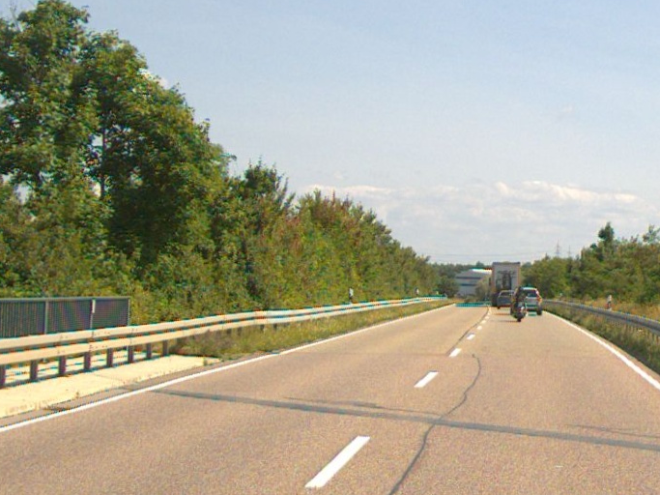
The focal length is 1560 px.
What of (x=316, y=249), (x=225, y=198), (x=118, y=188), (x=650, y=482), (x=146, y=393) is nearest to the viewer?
(x=650, y=482)

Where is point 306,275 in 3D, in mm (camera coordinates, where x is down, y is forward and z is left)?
(1236, 73259, 1020)

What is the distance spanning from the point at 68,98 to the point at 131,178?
631cm

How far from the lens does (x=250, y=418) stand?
18896 millimetres

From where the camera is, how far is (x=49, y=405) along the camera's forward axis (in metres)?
19.9

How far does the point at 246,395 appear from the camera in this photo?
22539 millimetres

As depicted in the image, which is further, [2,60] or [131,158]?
[131,158]

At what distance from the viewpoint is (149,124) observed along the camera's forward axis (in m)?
44.0

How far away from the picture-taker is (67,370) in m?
23.8

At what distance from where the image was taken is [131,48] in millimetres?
44122

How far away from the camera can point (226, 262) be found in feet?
177

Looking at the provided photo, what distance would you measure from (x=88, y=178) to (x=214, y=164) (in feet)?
12.9

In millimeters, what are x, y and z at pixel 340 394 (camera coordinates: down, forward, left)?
(2029, 22724, -163)

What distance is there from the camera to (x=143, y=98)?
44986 mm

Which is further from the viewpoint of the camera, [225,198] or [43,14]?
[225,198]

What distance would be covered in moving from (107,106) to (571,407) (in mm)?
26475

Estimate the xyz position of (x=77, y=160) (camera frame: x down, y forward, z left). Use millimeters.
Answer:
(-2036, 39668, 6076)

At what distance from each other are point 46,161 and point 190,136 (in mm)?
7625

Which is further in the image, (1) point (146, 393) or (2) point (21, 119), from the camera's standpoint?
(2) point (21, 119)

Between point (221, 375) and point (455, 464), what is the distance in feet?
46.6

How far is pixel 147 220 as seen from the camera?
45.2m

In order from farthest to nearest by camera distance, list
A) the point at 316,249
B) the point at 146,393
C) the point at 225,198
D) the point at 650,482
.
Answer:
the point at 316,249 > the point at 225,198 > the point at 146,393 > the point at 650,482

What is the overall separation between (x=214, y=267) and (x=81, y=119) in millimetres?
15088
